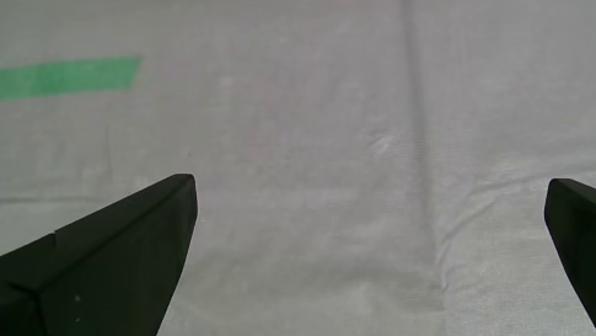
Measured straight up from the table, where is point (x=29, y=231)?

Roughly 0.000 m.

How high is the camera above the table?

Roughly 0.278 m.

